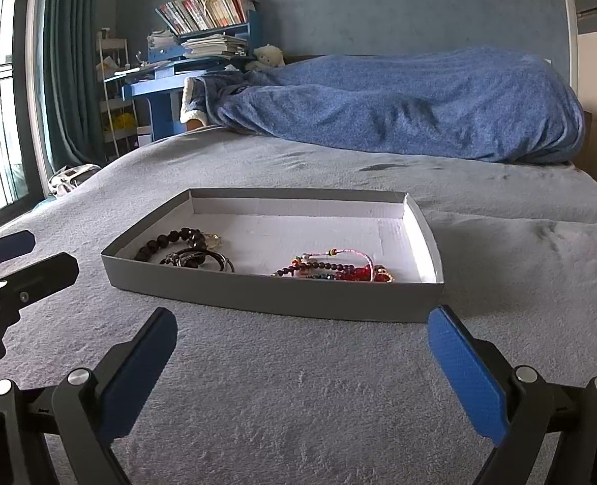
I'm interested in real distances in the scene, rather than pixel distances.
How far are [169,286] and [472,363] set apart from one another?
229mm

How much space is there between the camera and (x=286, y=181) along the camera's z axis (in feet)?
1.78

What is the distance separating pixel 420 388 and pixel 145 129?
2.21 metres

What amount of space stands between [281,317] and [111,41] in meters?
2.41

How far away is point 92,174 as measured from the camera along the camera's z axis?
1430 mm

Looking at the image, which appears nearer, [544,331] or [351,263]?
[544,331]

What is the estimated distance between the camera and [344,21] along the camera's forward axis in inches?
55.01

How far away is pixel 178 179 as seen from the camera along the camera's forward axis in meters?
0.59

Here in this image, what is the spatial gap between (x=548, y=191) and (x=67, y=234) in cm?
86.5

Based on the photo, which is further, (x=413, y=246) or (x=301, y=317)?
(x=413, y=246)

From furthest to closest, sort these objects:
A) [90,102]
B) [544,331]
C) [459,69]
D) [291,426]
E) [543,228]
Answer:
[90,102], [459,69], [543,228], [544,331], [291,426]

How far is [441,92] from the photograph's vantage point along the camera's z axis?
85.2 cm

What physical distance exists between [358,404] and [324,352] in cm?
4.7

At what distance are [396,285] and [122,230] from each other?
361 millimetres

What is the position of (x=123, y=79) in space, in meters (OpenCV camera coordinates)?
(-1.000, -0.908, 1.397)

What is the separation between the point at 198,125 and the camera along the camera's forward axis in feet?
3.44

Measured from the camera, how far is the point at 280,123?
38.41 inches

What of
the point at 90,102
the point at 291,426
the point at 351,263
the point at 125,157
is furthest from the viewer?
the point at 90,102

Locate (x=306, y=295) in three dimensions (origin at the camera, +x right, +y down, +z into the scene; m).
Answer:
(0.006, 0.037, 0.219)

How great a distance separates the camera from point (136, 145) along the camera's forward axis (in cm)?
191.7

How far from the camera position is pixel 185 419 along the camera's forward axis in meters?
0.15

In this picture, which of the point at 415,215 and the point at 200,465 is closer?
the point at 200,465

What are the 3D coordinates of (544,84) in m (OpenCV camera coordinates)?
(0.736, -0.457, 0.626)
